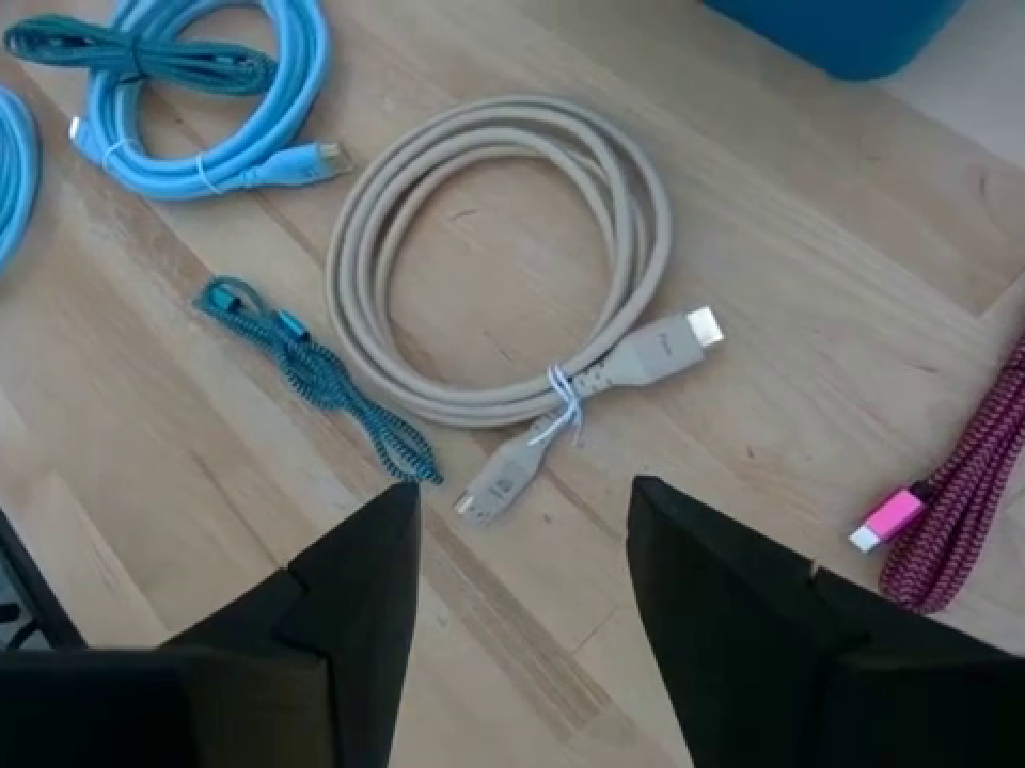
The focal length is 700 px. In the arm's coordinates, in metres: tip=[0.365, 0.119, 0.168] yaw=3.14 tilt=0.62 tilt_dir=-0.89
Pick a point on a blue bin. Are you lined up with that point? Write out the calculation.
Blue bin: pixel (861, 39)
Going straight down, the gripper lands at: (666, 484)
Gap right in the image ~ 0.070 m
Gap up in the image ~ 0.146 m
Image right, in the arm's axes = (cos(yaw), sin(yaw)) = (cos(3.14), sin(3.14)) = (-1.000, 0.002)
Image up, in the arm's axes = (-sin(yaw), cos(yaw)) = (-0.002, -1.000)
Move = gap right * image right + gap up * image up = 0.070 * (-1.000, 0.002) + 0.146 * (-0.002, -1.000) = (-0.070, -0.146) m
Target = tip + move = (0.365, 0.119) + (-0.070, -0.146) = (0.295, -0.027) m
Distance to move = sqrt((-0.070)**2 + (-0.146)**2) = 0.162 m
Lined up (within 0.02 m)? 0.162 >= 0.02, so no
